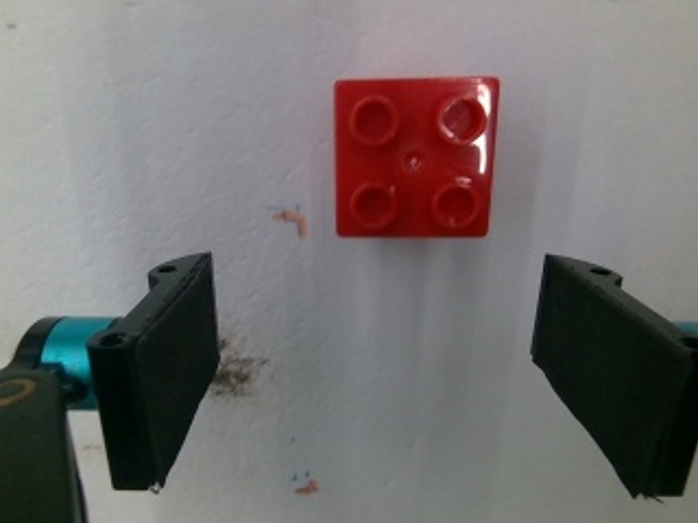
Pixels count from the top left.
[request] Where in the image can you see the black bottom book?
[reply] No black bottom book in view
